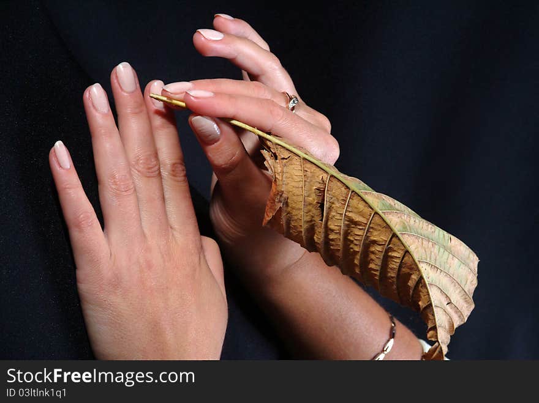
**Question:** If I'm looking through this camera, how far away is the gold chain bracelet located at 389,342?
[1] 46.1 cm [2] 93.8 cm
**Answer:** [1]

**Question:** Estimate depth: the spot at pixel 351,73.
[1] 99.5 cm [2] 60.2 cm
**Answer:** [2]

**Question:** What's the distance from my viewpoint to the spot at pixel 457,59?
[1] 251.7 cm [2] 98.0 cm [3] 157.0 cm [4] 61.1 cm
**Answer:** [4]

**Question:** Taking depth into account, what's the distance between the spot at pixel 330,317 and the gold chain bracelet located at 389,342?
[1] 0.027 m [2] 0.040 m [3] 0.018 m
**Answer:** [2]

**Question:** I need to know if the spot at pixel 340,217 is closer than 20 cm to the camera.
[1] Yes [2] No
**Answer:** [2]

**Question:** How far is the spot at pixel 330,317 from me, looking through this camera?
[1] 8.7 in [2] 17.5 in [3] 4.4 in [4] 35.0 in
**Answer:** [2]

